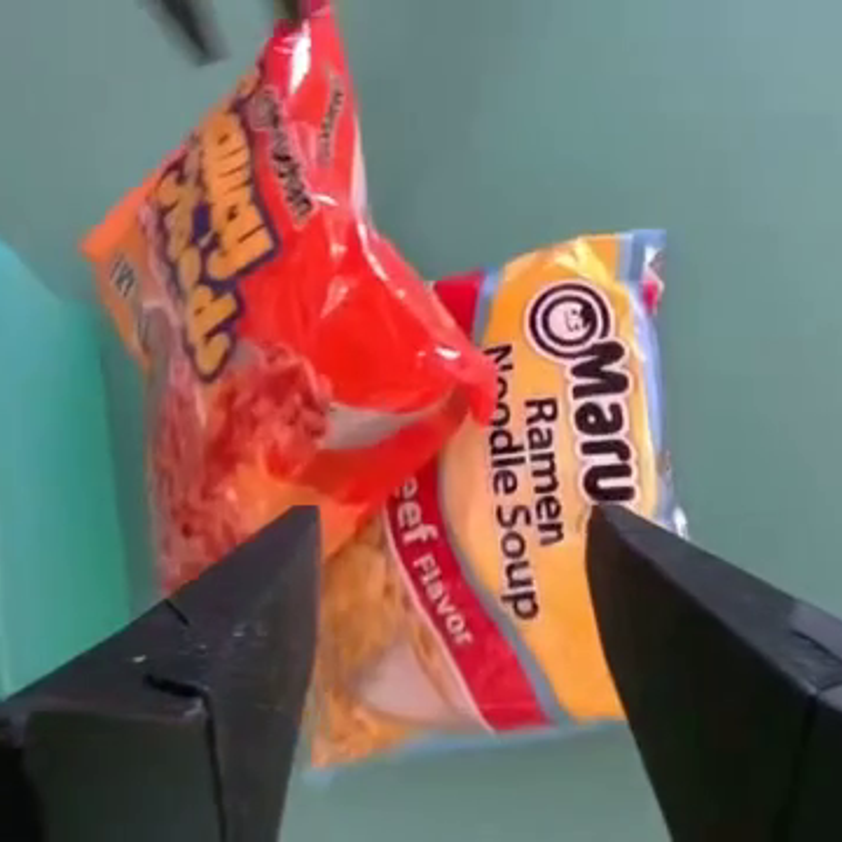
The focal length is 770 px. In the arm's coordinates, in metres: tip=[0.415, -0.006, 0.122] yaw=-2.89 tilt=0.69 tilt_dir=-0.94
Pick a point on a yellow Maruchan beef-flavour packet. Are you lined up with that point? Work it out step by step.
Yellow Maruchan beef-flavour packet: at (557, 468)
Going straight down, the gripper lands at: (540, 587)
Offset right in the picture ≈ 0.005 m
Offset up in the picture ≈ 0.028 m
Picture right, in the arm's axes = (cos(yaw), sin(yaw)) = (cos(-2.89), sin(-2.89)) = (-0.969, -0.249)
Picture up, in the arm's axes = (-sin(yaw), cos(yaw)) = (0.249, -0.969)
Move = offset right × picture right + offset up × picture up = 0.005 × (-0.969, -0.249) + 0.028 × (0.249, -0.969) = (0.002, -0.028) m
Goal = tip + move = (0.415, -0.006) + (0.002, -0.028) = (0.417, -0.034) m
Length of the move = √(0.002² + (-0.028)²) = 0.028 m
Lined up (within 0.02 m)? 0.028 ≥ 0.02, so no
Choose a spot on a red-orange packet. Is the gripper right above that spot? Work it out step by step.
Red-orange packet: at (279, 305)
Going straight down, the gripper lands at: (540, 587)
Offset right in the picture ≈ -0.055 m
Offset up in the picture ≈ 0.064 m
Picture right, in the arm's axes = (cos(yaw), sin(yaw)) = (cos(-2.89), sin(-2.89)) = (-0.969, -0.249)
Picture up, in the arm's axes = (-sin(yaw), cos(yaw)) = (0.249, -0.969)
Move = offset right × picture right + offset up × picture up = -0.055 × (-0.969, -0.249) + 0.064 × (0.249, -0.969) = (0.069, -0.048) m
Goal = tip + move = (0.415, -0.006) + (0.069, -0.048) = (0.484, -0.054) m
Length of the move = √(0.069² + (-0.048)²) = 0.084 m
Lined up (within 0.02 m)? 0.084 ≥ 0.02, so no
